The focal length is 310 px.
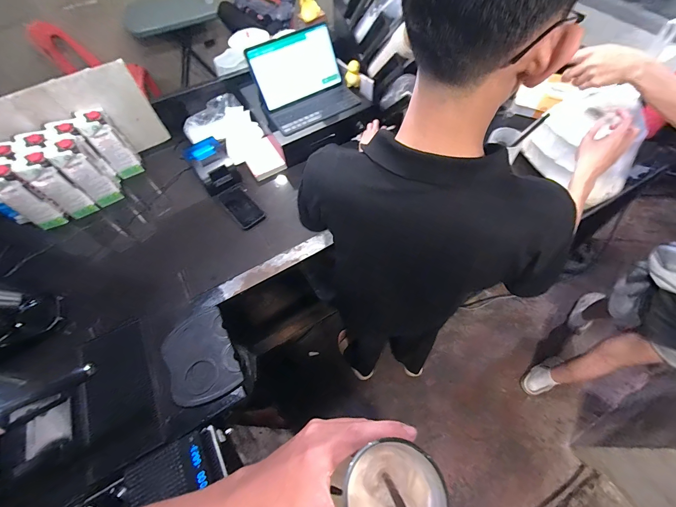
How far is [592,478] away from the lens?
1178 mm

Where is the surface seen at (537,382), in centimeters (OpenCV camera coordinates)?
(89.2, 57.6, 137.8)

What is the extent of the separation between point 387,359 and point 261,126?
116.8 centimetres

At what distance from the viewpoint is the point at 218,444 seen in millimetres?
648

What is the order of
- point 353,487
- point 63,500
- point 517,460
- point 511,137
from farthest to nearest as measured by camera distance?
point 517,460, point 511,137, point 63,500, point 353,487

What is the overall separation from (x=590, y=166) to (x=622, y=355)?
80.0 centimetres

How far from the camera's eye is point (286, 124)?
0.97 meters

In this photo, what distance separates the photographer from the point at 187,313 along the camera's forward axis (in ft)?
2.49

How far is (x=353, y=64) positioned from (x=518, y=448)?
1.62 metres

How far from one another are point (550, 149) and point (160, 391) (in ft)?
3.69

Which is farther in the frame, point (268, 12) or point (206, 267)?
point (268, 12)

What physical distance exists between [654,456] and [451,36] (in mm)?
1346

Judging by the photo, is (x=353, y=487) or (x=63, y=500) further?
(x=63, y=500)

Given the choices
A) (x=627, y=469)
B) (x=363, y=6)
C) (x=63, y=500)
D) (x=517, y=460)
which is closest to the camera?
(x=63, y=500)

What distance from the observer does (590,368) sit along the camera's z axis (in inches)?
44.69

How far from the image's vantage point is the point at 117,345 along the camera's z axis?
0.74 metres

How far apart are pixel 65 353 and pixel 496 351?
5.642ft

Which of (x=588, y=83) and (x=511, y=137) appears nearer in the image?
(x=588, y=83)

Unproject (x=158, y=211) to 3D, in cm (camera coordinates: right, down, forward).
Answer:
(-62.6, -14.5, 107.2)

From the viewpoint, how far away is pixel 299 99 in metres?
1.00

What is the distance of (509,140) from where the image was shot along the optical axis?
2.699 ft

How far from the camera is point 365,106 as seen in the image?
0.98 metres

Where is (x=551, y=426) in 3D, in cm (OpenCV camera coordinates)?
(94.6, 77.0, 137.0)
